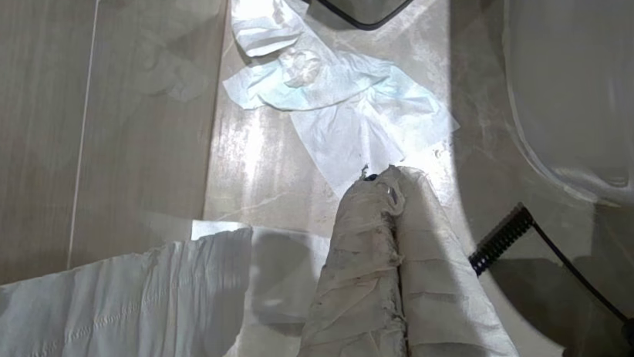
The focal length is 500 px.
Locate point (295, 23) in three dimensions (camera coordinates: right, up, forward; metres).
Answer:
(-0.023, 0.167, 0.559)

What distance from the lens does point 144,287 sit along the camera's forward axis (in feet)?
0.70

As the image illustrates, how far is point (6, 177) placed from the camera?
257mm

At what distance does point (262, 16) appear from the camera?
1.842ft

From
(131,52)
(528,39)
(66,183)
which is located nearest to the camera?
(66,183)

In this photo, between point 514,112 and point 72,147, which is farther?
point 514,112

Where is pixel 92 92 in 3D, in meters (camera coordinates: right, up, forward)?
(-0.141, 0.054, 0.327)

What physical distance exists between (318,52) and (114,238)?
12.25 inches

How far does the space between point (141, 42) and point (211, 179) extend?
224 mm

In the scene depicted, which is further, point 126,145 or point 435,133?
point 435,133

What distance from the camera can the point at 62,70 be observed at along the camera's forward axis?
294 mm

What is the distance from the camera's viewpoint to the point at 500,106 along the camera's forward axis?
1.922ft

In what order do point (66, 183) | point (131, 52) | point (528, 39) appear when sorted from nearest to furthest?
point (66, 183)
point (131, 52)
point (528, 39)

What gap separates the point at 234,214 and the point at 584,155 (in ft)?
1.24

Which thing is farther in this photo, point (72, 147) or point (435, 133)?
point (435, 133)

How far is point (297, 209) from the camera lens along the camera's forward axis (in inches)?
22.88

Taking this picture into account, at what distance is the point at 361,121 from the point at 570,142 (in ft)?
0.73

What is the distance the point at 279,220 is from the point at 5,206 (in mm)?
343

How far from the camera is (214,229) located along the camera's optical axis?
55.9 cm

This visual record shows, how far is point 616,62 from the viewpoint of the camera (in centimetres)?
37.1

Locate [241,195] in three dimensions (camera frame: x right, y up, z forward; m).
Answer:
(-0.086, -0.020, 0.584)

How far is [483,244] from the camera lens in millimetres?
578

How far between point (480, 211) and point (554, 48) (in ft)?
0.65
